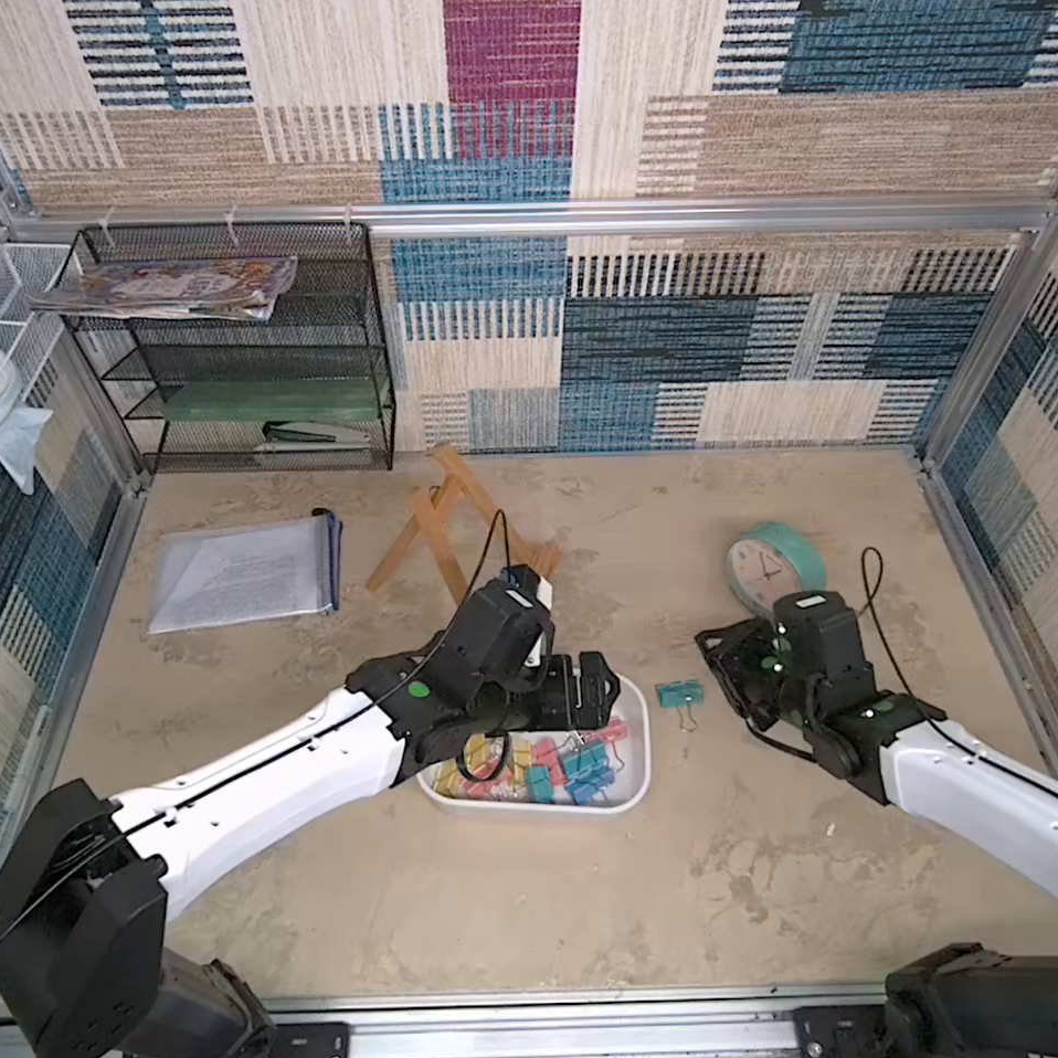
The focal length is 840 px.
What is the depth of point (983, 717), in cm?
97.5
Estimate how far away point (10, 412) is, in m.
0.79
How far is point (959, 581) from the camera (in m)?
1.09
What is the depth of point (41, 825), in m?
0.45
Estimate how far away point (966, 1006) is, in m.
0.61
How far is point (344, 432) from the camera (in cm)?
110.4
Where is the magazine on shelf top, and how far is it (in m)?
(145, 287), 0.884 m
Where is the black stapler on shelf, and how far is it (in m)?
(282, 432), 1.128 m
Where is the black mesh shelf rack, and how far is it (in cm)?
(306, 385), 112.2 cm
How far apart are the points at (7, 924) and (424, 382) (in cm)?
84.2
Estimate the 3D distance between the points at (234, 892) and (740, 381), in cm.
90.0
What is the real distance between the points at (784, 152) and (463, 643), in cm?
67.3
